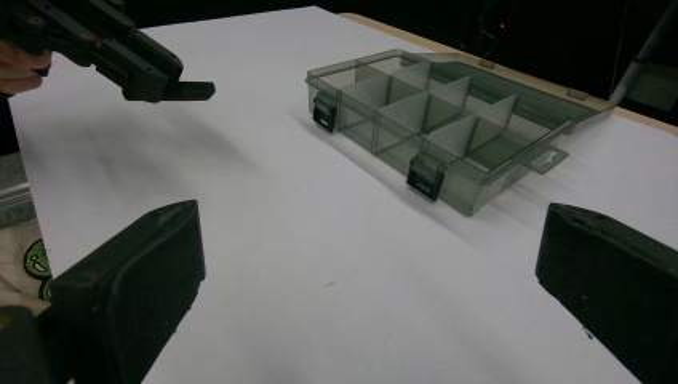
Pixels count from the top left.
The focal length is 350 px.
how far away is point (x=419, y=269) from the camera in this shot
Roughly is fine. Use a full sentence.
Point (x=419, y=269) appears at a camera distance of 21cm.
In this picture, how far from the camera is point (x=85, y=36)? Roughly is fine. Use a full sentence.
The estimated depth of point (x=85, y=36) from the camera is 21cm.
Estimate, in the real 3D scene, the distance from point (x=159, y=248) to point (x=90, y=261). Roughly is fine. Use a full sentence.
The distance of point (x=159, y=248) from point (x=90, y=261) is about 1cm.
